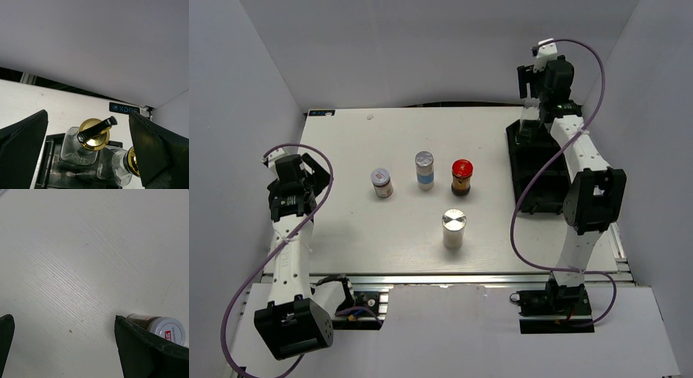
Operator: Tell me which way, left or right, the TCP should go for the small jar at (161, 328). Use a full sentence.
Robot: From the hand's current position, the small jar at (161, 328) is to the right.
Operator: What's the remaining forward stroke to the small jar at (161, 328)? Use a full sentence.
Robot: The fingertips would draw even with the small jar at (161, 328) after a forward move of 6.0 cm.
